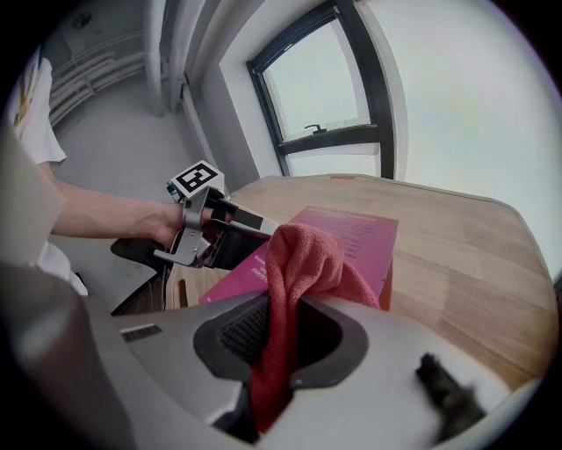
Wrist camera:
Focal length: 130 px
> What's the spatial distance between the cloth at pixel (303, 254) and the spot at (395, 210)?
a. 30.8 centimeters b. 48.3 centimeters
a
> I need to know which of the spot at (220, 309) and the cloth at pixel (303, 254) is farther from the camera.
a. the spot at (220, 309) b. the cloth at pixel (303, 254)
b
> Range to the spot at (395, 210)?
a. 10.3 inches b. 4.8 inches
a
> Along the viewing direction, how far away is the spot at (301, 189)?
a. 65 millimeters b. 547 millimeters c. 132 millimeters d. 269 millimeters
b
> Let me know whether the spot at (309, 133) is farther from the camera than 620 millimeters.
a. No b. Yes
b
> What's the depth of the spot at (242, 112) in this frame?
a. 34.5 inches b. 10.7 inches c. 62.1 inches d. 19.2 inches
a
